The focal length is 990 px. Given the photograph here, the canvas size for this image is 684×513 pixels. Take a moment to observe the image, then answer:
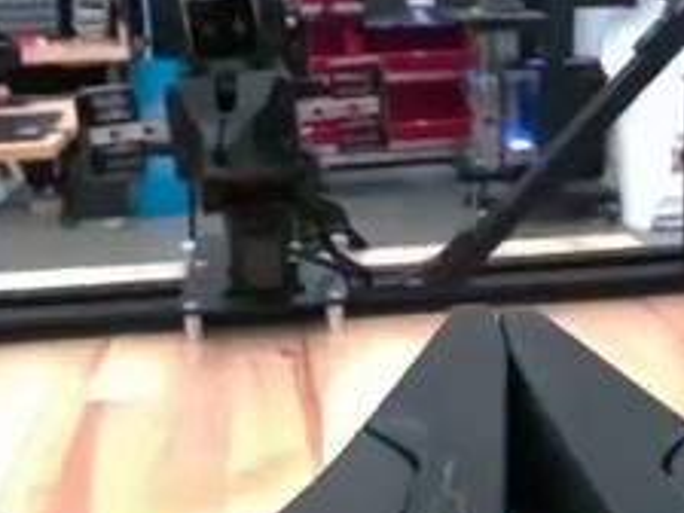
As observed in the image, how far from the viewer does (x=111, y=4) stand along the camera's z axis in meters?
4.69

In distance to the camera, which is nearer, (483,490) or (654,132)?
(483,490)

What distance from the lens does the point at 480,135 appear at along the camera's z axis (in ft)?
15.70

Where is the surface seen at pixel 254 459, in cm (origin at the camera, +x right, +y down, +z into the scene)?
(-4.7, 11.3, 56.7)

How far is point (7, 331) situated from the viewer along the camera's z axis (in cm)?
76.8

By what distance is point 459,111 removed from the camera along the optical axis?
4903 mm

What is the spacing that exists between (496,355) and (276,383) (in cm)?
58.5

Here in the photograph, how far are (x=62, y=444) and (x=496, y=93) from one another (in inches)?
161.52

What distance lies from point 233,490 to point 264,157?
18.4cm

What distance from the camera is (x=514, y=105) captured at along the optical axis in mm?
4518

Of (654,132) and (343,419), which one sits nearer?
(343,419)

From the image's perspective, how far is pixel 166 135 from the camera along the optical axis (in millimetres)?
602

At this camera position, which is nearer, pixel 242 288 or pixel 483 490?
pixel 483 490

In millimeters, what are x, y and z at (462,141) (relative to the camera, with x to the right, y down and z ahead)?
(612, -579, 4920)

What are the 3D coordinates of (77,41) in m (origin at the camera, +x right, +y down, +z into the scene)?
(-1.221, -1.008, 4.636)

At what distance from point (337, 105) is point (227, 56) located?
7.5 centimetres

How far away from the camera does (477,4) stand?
4.59 metres

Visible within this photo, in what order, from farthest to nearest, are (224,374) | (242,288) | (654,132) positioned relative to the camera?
1. (654,132)
2. (242,288)
3. (224,374)

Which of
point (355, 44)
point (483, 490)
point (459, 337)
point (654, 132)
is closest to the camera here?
point (483, 490)

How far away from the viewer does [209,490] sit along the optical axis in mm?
540

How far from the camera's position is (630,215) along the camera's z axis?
4.15 meters

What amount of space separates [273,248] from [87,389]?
0.581 feet

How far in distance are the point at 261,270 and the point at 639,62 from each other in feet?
1.10
